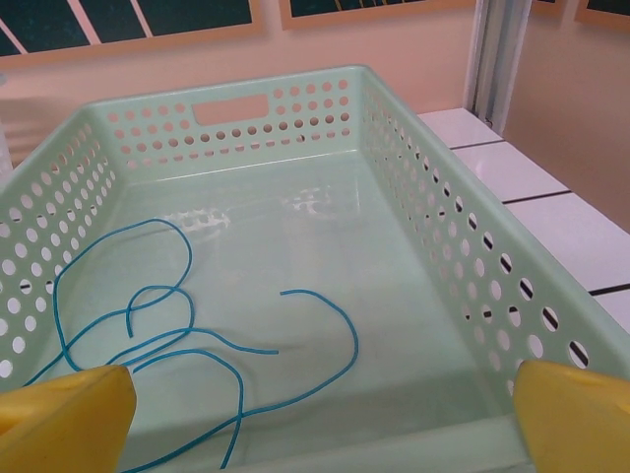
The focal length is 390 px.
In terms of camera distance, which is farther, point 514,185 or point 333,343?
point 514,185

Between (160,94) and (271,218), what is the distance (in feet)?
0.494

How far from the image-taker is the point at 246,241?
292 mm

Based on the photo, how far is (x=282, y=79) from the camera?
1.125ft

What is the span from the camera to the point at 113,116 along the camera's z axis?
341 mm

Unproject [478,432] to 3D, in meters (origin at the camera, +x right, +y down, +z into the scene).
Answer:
(0.040, 0.046, 0.094)

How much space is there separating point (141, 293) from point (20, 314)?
66 millimetres

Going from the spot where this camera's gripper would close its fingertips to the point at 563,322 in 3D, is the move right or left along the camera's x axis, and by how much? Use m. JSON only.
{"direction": "right", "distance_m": 0.081}

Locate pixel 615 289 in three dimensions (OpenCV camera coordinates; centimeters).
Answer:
(17.9, 2.9, 22.9)

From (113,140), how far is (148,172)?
0.040 meters

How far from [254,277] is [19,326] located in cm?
13.3

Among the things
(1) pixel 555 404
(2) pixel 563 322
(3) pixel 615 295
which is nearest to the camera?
(1) pixel 555 404

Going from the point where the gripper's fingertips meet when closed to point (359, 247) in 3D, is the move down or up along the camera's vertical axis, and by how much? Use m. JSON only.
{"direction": "up", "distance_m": 0.029}

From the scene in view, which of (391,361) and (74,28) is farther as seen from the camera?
(74,28)

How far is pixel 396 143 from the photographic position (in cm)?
28.2

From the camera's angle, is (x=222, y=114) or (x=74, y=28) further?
(x=74, y=28)

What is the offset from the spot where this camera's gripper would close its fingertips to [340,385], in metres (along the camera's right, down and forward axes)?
(0.011, 0.038, 0.100)

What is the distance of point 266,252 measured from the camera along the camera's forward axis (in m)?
0.280

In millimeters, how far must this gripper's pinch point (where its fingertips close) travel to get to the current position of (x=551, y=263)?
96

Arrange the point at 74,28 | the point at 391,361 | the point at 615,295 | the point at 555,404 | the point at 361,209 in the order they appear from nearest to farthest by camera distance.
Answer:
the point at 555,404 → the point at 391,361 → the point at 615,295 → the point at 361,209 → the point at 74,28

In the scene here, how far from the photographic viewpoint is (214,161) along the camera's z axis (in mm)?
375

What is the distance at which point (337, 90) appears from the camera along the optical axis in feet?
1.162

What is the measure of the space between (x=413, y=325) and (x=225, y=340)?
10.6 cm

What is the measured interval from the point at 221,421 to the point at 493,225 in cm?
15.4

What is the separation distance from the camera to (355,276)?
0.252m

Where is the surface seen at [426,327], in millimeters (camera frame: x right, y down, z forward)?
(62, 48, 215)

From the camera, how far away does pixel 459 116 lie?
450 mm
